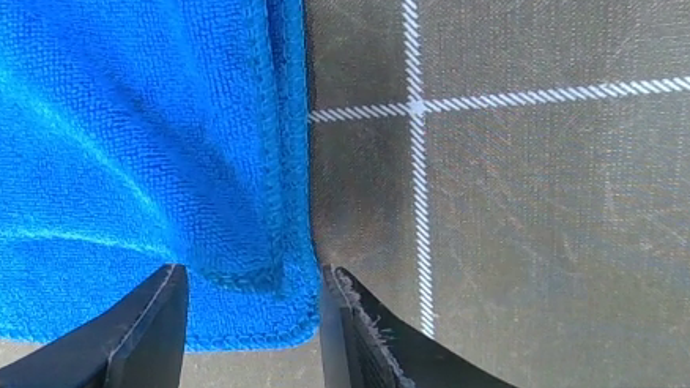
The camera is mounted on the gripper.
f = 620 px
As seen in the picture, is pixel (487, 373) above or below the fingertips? below
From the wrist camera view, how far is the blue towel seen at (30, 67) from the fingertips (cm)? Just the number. 7.9
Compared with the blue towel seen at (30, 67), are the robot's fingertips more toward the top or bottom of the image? bottom
